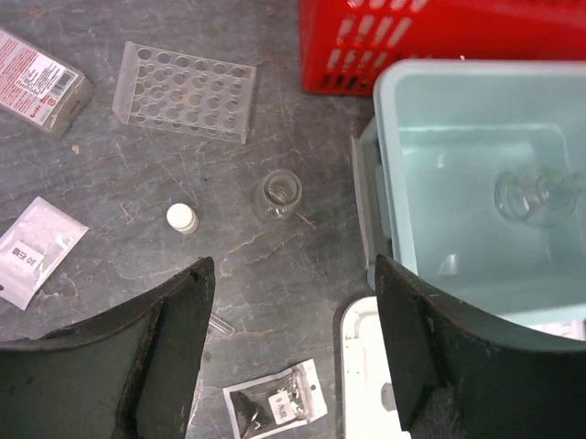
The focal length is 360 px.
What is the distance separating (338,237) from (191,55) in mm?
262

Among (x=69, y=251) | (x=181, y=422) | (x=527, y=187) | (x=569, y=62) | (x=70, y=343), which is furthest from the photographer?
(x=527, y=187)

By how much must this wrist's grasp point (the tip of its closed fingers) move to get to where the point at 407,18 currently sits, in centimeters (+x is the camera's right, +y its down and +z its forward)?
(8.5, -17.3, 12.0)

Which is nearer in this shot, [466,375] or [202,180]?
[466,375]

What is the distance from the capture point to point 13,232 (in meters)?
0.346

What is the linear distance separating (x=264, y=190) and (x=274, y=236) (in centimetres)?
8.5

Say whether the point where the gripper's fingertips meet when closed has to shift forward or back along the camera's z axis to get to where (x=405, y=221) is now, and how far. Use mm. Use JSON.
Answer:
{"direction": "forward", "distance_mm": 112}

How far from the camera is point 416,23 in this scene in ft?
0.898

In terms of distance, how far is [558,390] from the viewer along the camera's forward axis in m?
0.050

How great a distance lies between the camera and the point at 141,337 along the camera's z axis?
0.079 meters

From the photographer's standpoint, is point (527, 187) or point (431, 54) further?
point (527, 187)

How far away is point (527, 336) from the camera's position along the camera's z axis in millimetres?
70

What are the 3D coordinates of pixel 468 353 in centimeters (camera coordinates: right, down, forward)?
(3.3, 2.6, 6.8)

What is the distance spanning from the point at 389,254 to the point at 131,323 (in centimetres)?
22.3

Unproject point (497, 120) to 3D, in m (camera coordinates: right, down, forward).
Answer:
(0.217, -0.109, 0.387)

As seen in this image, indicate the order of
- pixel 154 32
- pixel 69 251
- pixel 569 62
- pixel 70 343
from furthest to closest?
1. pixel 154 32
2. pixel 69 251
3. pixel 569 62
4. pixel 70 343

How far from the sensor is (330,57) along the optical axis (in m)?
0.328

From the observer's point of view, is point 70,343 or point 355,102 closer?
point 70,343

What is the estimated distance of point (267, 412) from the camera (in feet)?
1.187

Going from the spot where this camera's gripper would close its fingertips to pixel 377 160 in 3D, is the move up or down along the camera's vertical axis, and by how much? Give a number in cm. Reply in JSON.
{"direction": "up", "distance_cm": 6.9}

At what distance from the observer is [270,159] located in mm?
401

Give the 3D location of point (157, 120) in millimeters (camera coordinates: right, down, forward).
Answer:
(-151, -107, 382)

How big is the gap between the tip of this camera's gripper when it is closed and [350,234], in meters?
0.262

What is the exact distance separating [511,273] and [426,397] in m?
0.402

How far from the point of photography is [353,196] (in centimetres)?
41.1

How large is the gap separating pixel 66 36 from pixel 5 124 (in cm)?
11.4

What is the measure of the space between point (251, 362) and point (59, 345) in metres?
0.334
